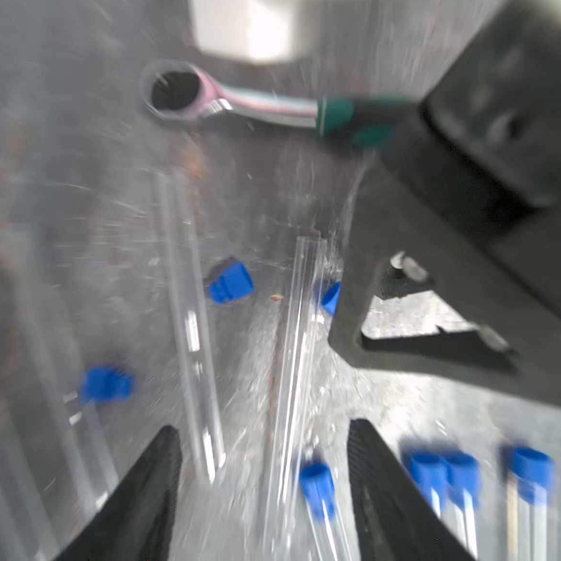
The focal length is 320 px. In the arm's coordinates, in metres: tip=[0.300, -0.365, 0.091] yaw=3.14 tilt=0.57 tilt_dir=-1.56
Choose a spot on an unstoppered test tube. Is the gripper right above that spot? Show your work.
Unstoppered test tube: pixel (289, 363)
Going straight down, the gripper lands at: (263, 382)
Offset right in the picture ≈ 0.014 m
Offset up in the picture ≈ 0.009 m
Picture right, in the arm's axes = (cos(yaw), sin(yaw)) = (cos(3.14), sin(3.14)) = (-1.000, 0.002)
Picture up, in the arm's axes = (-sin(yaw), cos(yaw)) = (-0.002, -1.000)
Move = offset right × picture right + offset up × picture up = 0.014 × (-1.000, 0.002) + 0.009 × (-0.002, -1.000) = (-0.014, -0.009) m
New position = tip + move = (0.300, -0.365) + (-0.014, -0.009) = (0.286, -0.374) m
Length of the move = √((-0.014)² + (-0.009)²) = 0.017 m
Lined up (within 0.02 m)? 0.017 < 0.02, so yes
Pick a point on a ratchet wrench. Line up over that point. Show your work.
Ratchet wrench: pixel (244, 104)
Going straight down, the gripper lands at: (263, 382)
Offset right in the picture ≈ -0.008 m
Offset up in the picture ≈ 0.134 m
Picture right, in the arm's axes = (cos(yaw), sin(yaw)) = (cos(3.14), sin(3.14)) = (-1.000, 0.002)
Picture up, in the arm's axes = (-sin(yaw), cos(yaw)) = (-0.002, -1.000)
Move = offset right × picture right + offset up × picture up = -0.008 × (-1.000, 0.002) + 0.134 × (-0.002, -1.000) = (0.008, -0.134) m
New position = tip + move = (0.300, -0.365) + (0.008, -0.134) = (0.308, -0.499) m
Length of the move = √(0.008² + (-0.134)²) = 0.134 m
Lined up before the move (within 0.02 m)? 0.134 ≥ 0.02, so no
